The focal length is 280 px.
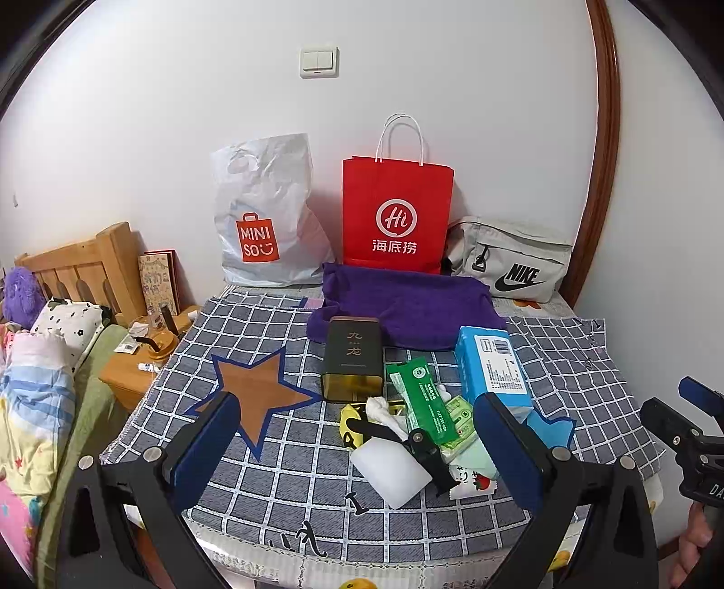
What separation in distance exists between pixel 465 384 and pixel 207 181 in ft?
2.519

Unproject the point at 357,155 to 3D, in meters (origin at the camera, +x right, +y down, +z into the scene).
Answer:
(0.000, -0.377, 0.581)

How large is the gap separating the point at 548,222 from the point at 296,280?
0.712m

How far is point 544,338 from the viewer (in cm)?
50.1

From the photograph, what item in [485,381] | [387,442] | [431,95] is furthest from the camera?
[431,95]

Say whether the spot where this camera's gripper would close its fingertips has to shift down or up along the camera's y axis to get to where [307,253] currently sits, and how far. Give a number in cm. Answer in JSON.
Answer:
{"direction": "up", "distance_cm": 16.0}

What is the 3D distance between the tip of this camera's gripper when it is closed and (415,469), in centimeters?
19.0

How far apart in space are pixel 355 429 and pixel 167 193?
2.679 ft

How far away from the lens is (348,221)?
568 mm

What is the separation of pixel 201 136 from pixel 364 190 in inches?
18.88

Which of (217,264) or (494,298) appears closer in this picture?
(494,298)

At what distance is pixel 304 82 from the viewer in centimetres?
47.2

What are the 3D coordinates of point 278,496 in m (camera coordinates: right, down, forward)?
(-0.090, 0.204, 0.256)

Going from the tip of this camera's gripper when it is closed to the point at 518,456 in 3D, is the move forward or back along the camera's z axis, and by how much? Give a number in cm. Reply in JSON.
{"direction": "back", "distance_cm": 6.2}

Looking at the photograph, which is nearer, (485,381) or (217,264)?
(485,381)

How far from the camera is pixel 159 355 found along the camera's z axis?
0.470m

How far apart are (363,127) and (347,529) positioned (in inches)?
28.74

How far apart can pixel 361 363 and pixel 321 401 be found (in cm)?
8.2

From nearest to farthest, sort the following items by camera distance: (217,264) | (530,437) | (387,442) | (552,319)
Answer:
1. (530,437)
2. (387,442)
3. (552,319)
4. (217,264)

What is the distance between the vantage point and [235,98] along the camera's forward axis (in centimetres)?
48.4

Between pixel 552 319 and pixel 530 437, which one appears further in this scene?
pixel 552 319

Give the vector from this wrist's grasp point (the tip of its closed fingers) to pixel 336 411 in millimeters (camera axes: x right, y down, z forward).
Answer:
(-28, 96, 232)

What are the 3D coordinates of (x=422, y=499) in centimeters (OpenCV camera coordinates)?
(7.5, 21.1, 26.3)

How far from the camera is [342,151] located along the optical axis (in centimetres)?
57.6

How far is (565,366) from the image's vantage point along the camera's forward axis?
42.1 centimetres

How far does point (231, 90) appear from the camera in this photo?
0.469m

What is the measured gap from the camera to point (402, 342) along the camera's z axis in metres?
0.454
